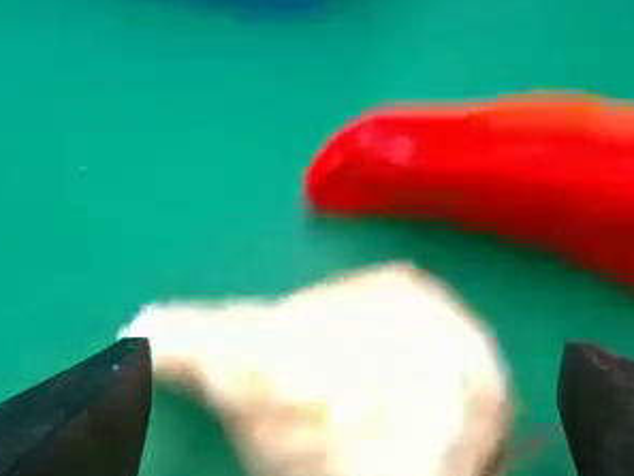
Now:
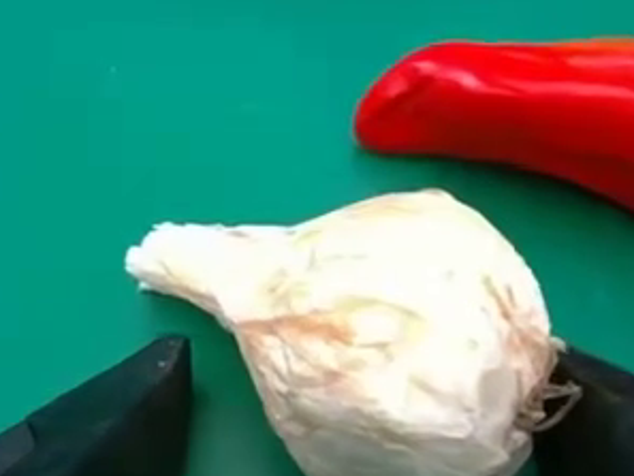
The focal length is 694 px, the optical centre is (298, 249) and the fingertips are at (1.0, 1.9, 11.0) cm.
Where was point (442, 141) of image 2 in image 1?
[388, 206]
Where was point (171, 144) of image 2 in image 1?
[136, 218]
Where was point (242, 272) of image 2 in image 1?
[225, 354]
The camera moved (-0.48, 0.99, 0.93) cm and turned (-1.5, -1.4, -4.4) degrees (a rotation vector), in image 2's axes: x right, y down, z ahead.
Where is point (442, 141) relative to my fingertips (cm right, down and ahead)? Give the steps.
Same point in image 1: (388, 206)
Lens distortion: small
With the camera's turn undone = (388, 206) rotated by (1.5, 1.4, 4.4) degrees = (409, 195)
Parallax in y = 195 - 141 = 54 px
Pixels from centre = 195 - 249 = -54 px
Depth = (focal length * move down - pixels from centre * move ahead) / parallax = (694 * 0.99 - (-54) * 0.93) / 54 = (687.06 - (-50.22)) / 54 = 737.28 / 54 = 13.7 cm
Right of the camera = (x - centre x) * depth / focal length = (442 - 298) * 13.7 / 694 = 2.8 cm
Down from the camera = (y - centre y) * depth / focal length = (141 - 249) * 13.7 / 694 = -2.1 cm
From the fingertips = (right, down, depth) - fingertips = (2.8, -2.1, 13.7) - (1.0, 1.9, 11.0) = (1.8, -4.0, 2.7) cm
Would closing now pinch that exact spot? no
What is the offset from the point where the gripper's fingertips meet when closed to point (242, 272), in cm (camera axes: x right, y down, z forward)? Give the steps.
Same point in image 1: (225, 354)
Lens distortion: small
With the camera's turn undone = (225, 354) rotated by (1.5, 1.4, 4.4) degrees = (235, 330)
Parallax in y = 330 - 272 = 58 px
Pixels from centre = 330 - 249 = 81 px
Depth = (focal length * move down - pixels from centre * move ahead) / parallax = (694 * 0.99 - 81 * 0.93) / 58 = (687.06 - 75.33) / 58 = 611.73 / 58 = 10.5 cm
Right of the camera = (x - centre x) * depth / focal length = (242 - 298) * 10.5 / 694 = -0.8 cm
Down from the camera = (y - centre y) * depth / focal length = (272 - 249) * 10.5 / 694 = 0.3 cm
From the fingertips = (right, down, depth) - fingertips = (-0.8, 0.3, 10.5) - (1.0, 1.9, 11.0) = (-1.8, -1.6, -0.5) cm
Would closing now pinch that exact spot? maybe
